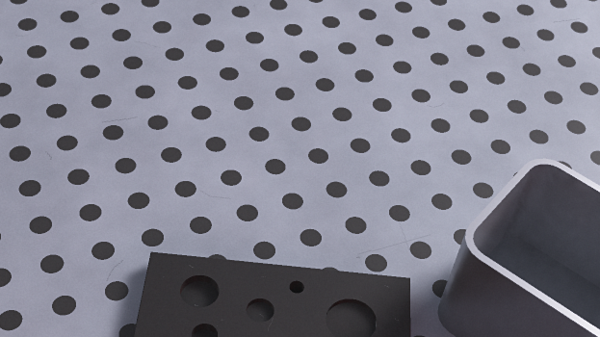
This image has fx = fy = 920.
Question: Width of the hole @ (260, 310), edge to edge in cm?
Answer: 1.5 centimetres.

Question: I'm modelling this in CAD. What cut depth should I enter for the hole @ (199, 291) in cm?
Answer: 0.6 centimetres.

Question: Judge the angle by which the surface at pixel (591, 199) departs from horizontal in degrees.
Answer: 90°.

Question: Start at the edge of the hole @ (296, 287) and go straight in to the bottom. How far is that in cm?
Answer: 0.8 centimetres.

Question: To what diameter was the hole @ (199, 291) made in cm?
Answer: 2.1 centimetres.

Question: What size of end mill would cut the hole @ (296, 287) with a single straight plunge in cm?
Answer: 0.8 centimetres.

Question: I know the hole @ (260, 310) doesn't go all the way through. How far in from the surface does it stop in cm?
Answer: 0.4 centimetres.

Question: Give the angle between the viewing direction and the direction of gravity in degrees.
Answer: 42°.

